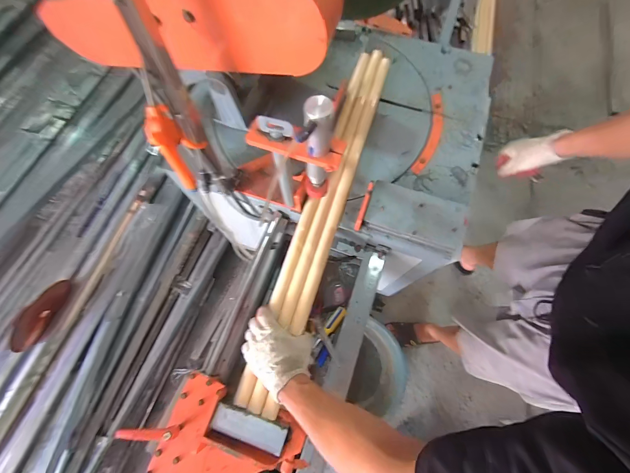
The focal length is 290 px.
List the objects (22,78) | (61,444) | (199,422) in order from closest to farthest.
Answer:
(199,422)
(61,444)
(22,78)

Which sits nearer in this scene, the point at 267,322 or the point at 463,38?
the point at 267,322

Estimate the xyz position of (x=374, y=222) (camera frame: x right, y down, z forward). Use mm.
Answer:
(126, -30, 608)

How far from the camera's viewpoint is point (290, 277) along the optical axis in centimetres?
58.8

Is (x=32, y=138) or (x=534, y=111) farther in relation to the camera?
(x=534, y=111)

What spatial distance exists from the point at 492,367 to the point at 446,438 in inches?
20.83

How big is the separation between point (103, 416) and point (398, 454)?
132.1 centimetres

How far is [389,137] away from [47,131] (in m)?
1.63

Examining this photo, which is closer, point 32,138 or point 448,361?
point 448,361

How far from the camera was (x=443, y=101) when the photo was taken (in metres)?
0.76

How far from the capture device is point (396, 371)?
1.12 m

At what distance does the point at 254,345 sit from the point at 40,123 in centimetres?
164.7

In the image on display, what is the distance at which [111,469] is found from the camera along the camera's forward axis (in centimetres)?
109.1

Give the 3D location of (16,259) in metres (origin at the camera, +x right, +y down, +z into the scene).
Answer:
(-1.317, 0.103, 1.267)

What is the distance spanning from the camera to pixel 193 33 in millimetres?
413

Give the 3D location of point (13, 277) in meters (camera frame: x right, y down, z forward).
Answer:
(-1.297, 0.175, 1.236)

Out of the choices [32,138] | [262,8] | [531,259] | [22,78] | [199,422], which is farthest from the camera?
[22,78]

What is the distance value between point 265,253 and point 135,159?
3.641 ft

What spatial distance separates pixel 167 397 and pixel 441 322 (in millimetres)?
1181

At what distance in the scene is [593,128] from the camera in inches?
18.88

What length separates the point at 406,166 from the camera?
2.275ft

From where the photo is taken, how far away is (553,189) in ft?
4.69

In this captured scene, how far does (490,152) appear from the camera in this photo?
1.57 metres
